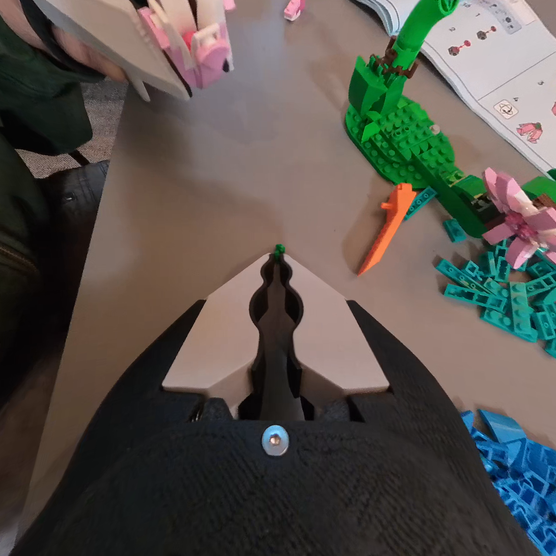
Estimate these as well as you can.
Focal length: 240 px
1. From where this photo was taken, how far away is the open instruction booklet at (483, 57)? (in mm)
203
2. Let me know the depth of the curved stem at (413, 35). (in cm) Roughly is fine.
13
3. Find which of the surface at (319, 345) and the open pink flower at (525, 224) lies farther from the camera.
open pink flower at (525, 224)
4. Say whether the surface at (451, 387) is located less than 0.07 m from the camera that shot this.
No.
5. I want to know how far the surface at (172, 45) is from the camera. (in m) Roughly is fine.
0.07
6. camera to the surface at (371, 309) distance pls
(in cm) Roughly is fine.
15
